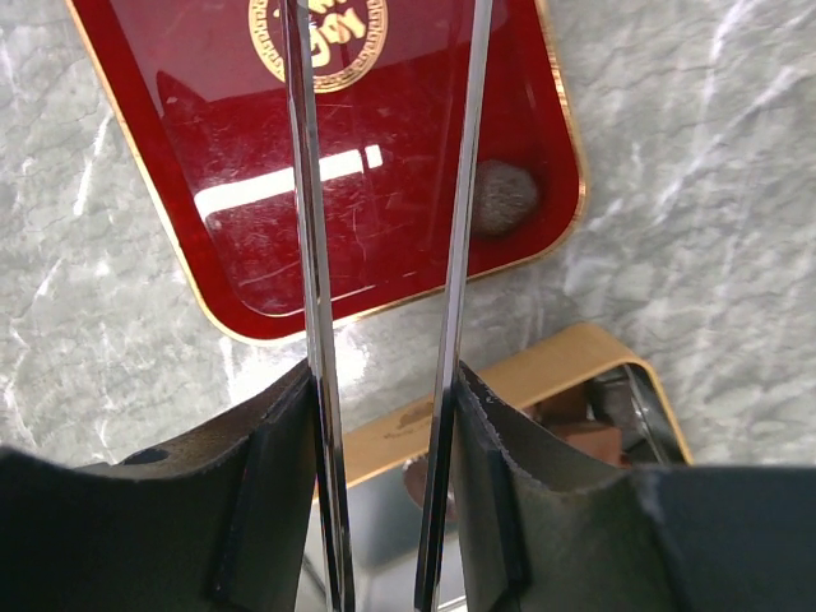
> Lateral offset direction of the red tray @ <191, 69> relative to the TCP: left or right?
left
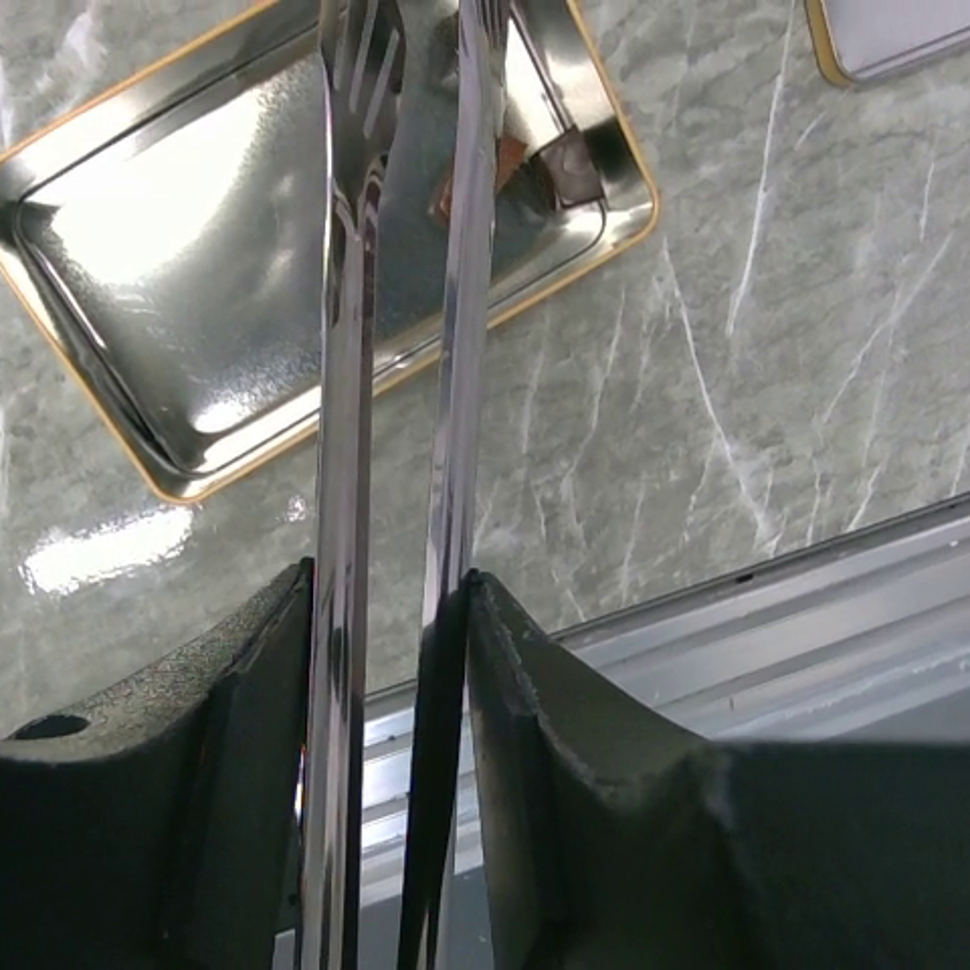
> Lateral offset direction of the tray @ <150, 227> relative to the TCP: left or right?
left
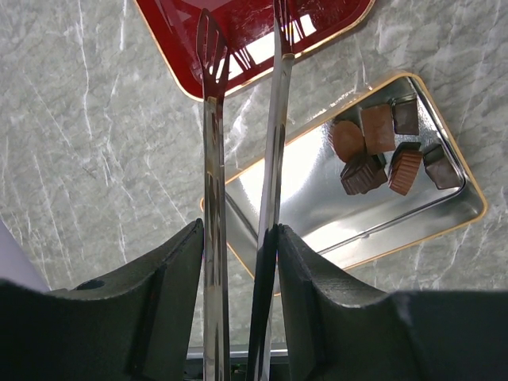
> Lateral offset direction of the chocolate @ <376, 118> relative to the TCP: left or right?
right
